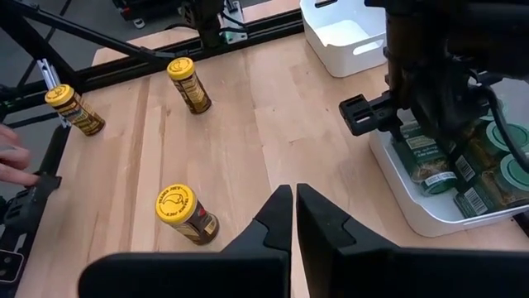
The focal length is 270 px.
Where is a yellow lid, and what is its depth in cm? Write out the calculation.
Position in the image: (177, 199)
Opposite edges: (161, 219), (190, 190)
Size in the image = √((190 − 161)² + (219 − 190)²) = 41 px
Real size ≈ 4.7 cm
Distance = focal length × real size ÷ size in the image = 270 × 4.7 ÷ 41 = 31.0 cm
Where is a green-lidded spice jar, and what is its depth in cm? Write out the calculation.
Position in the image: (423, 158)
Opposite edges: (404, 125), (442, 191)
Size in the image = √((442 − 404)² + (191 − 125)²) = 76 px
Real size ≈ 10.3 cm
Distance = focal length × real size ÷ size in the image = 270 × 10.3 ÷ 76 = 36.6 cm
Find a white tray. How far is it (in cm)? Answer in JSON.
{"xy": [436, 219], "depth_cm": 29.7}
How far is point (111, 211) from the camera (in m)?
0.46
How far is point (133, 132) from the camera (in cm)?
55.9
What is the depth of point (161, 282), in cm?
3.6
